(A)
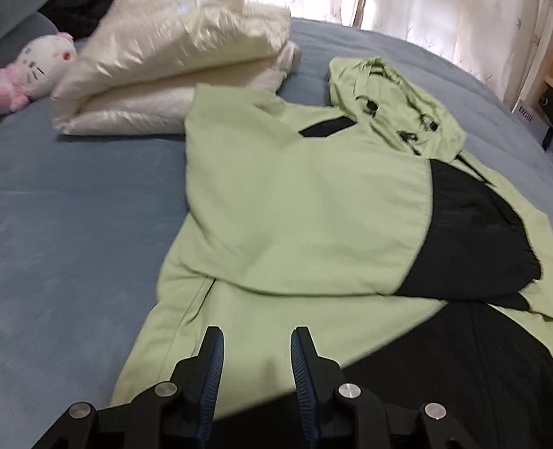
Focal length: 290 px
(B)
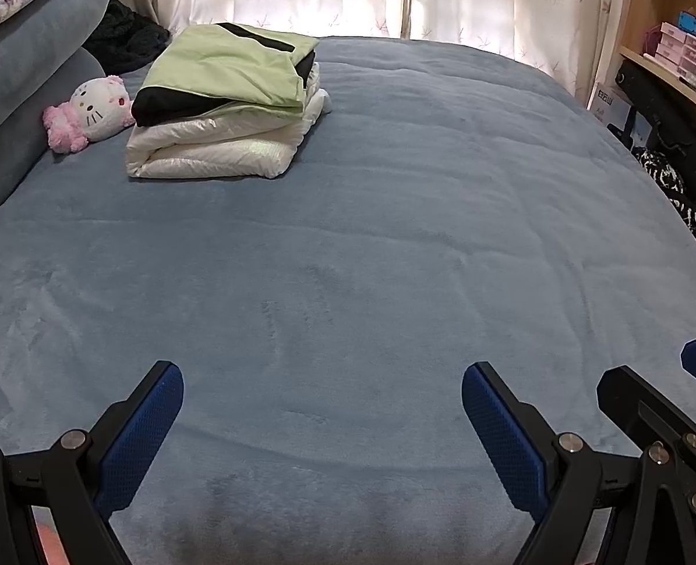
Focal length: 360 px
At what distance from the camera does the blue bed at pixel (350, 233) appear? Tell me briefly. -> 44.1 cm from the camera.
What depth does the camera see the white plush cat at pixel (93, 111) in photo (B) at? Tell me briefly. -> Close to 55.1 cm.
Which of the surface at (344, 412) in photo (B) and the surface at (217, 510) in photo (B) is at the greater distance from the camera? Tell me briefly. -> The surface at (344, 412) in photo (B), by depth.
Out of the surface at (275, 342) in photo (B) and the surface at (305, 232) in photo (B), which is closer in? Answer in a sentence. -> The surface at (275, 342) in photo (B) is closest.
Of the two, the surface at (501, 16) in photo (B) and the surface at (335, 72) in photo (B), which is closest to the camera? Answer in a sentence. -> Pretty sure it's the surface at (335, 72) in photo (B).
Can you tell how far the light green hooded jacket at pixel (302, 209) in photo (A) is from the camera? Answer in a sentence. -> I'd say 23.9 cm.
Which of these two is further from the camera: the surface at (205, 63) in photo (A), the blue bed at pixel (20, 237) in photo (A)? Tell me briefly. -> Probably the surface at (205, 63) in photo (A).
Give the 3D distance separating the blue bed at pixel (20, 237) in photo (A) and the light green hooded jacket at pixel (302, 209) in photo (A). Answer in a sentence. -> They're about 25.6 cm apart.
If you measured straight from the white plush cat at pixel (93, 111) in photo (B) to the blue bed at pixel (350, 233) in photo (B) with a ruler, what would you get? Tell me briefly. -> Roughly 61.9 cm in a straight line.
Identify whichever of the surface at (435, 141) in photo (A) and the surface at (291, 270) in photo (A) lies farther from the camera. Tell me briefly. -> Probably the surface at (435, 141) in photo (A).
